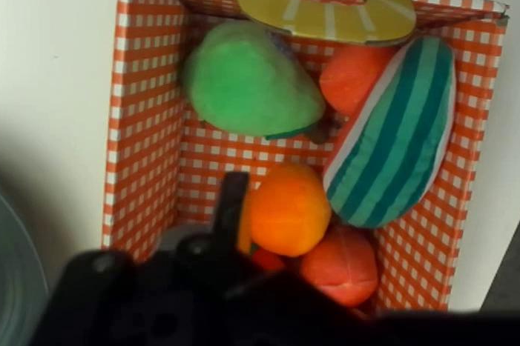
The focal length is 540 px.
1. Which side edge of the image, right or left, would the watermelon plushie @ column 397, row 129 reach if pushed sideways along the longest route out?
left
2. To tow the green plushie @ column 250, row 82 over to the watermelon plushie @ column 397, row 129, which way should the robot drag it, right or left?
right
